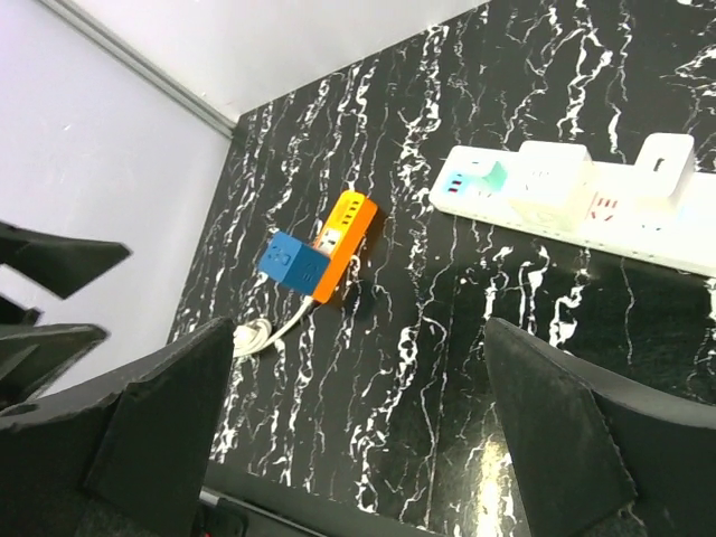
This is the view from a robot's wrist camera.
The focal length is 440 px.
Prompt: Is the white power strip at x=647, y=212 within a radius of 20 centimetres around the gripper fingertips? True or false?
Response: false

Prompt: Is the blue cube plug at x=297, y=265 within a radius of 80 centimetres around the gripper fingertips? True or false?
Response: true

